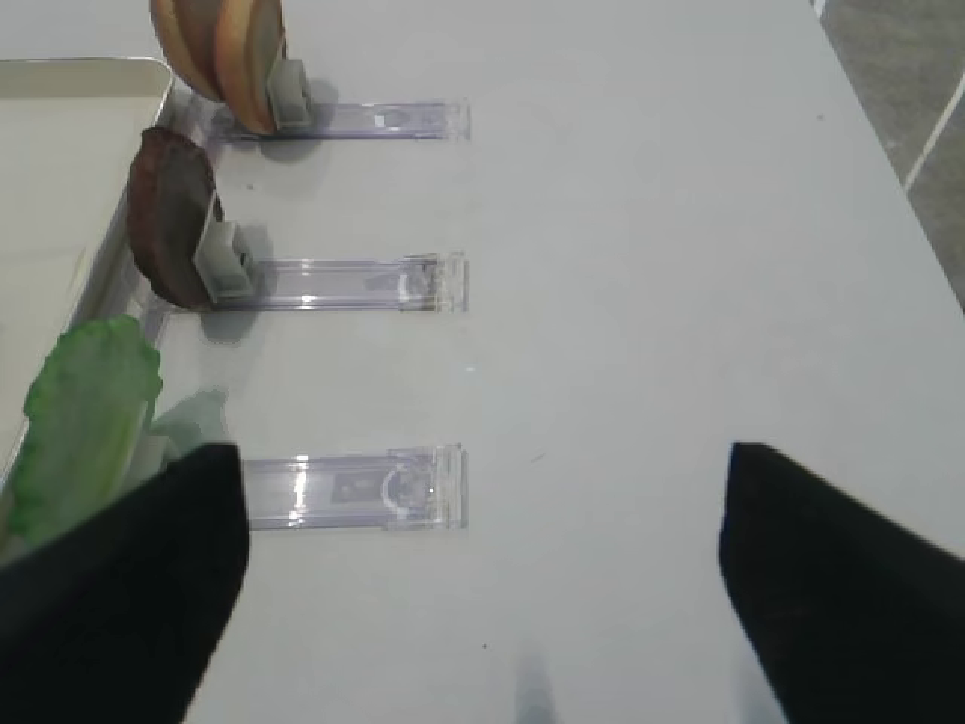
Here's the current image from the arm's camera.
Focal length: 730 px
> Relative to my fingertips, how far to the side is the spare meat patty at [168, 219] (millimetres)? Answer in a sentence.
To line the gripper up with the spare meat patty at [168, 219], it needs to move 149 millimetres left.
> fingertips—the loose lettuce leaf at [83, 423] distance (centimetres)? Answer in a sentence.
Measured at the fingertips, my distance to the loose lettuce leaf at [83, 423] is 21.3 centimetres.
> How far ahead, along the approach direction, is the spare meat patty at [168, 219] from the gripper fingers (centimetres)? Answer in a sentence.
Along the gripper's pointing direction, the spare meat patty at [168, 219] lies ahead of the fingertips by 24.2 centimetres.
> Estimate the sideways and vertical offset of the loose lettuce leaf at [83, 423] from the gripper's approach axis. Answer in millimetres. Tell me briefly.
The gripper should go 148 millimetres left and 62 millimetres down.
